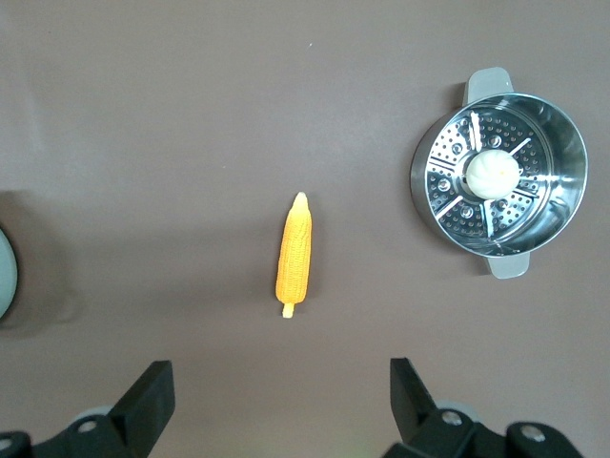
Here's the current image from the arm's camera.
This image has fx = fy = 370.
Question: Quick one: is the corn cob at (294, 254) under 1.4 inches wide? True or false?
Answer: False.

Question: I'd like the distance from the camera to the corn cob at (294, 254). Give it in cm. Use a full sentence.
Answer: The distance from the camera to the corn cob at (294, 254) is 58.3 centimetres.

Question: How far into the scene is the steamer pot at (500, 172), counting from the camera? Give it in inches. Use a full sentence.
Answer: The steamer pot at (500, 172) appears at a camera distance of 22.0 inches.

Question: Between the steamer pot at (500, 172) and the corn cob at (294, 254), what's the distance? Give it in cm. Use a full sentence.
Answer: The Euclidean distance from the steamer pot at (500, 172) to the corn cob at (294, 254) measures 34.1 centimetres.

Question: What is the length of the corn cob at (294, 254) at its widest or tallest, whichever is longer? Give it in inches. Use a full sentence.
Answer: Based on the photo, the length of the corn cob at (294, 254) is estimated at 8.3 inches.

